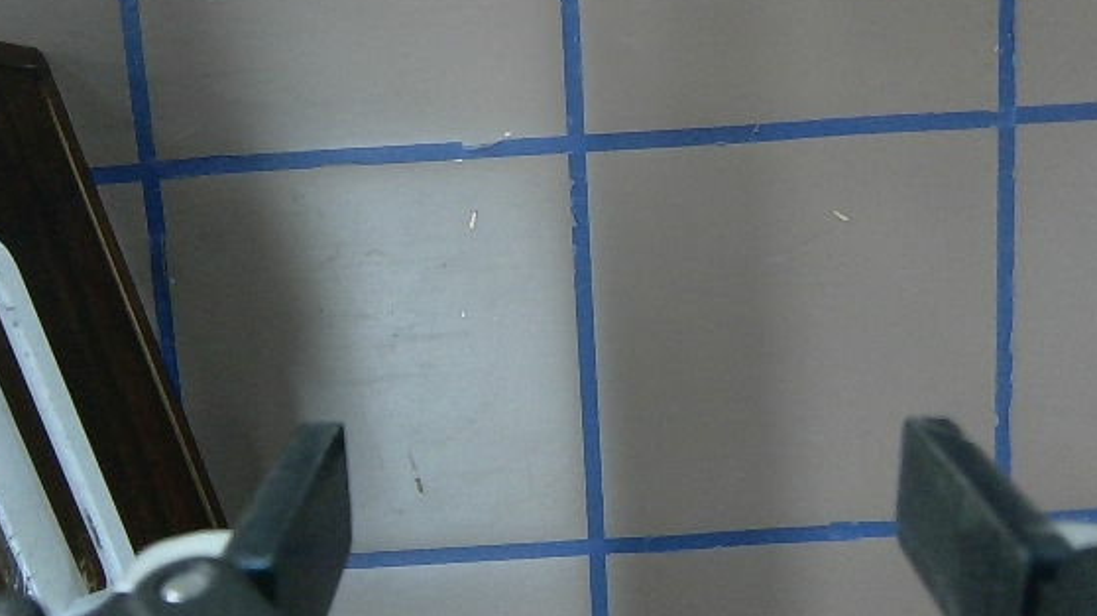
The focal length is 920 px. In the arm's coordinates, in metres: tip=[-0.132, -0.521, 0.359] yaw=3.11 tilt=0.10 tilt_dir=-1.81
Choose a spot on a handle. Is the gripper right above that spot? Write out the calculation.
Handle: at (50, 390)
Going straight down, the gripper lands at: (578, 220)
Gap right in the picture ≈ -0.209 m
Gap up in the picture ≈ -0.046 m
Picture right, in the arm's axes = (cos(yaw), sin(yaw)) = (cos(3.11), sin(3.11)) = (-1.000, 0.032)
Picture up, in the arm's axes = (-sin(yaw), cos(yaw)) = (-0.032, -1.000)
Move = gap right × picture right + gap up × picture up = -0.209 × (-1.000, 0.032) + (-0.046) × (-0.032, -1.000) = (0.210, 0.039) m
New position = tip + move = (-0.132, -0.521) + (0.210, 0.039) = (0.078, -0.482) m
Distance to move = √(0.210² + 0.039²) = 0.214 m
Lined up (within 0.02 m)? 0.214 ≥ 0.02, so no
